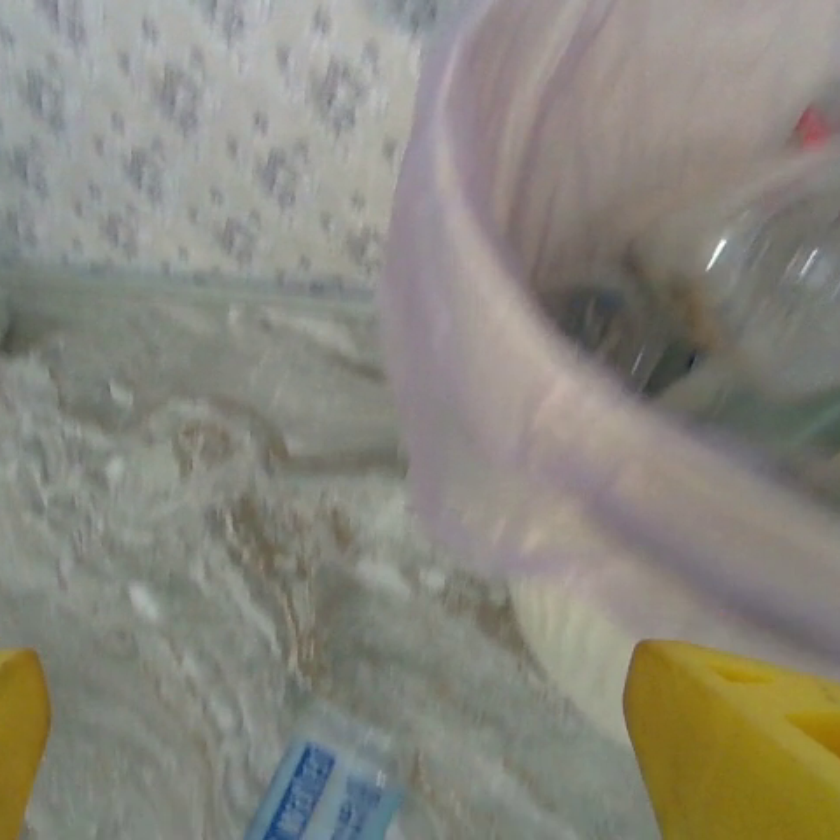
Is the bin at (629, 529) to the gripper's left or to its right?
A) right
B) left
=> A
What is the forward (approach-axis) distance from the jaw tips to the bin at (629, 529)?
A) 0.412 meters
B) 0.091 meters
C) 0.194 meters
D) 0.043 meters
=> D
